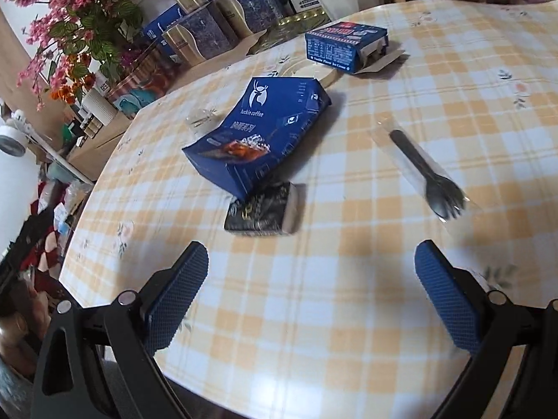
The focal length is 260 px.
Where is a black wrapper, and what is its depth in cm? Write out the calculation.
Location: (264, 212)
Edges: (261, 190), (261, 236)
Size in the image = 236 - 190 = 46 px
Physical size ≈ 4.2 cm
Depth = focal length × physical size / size in the image = 260 × 4.2 / 46 = 23.7 cm
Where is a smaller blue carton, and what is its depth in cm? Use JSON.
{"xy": [346, 43], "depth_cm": 28.2}
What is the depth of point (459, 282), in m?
0.072
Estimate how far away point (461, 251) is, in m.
0.157
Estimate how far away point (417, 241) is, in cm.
17.6
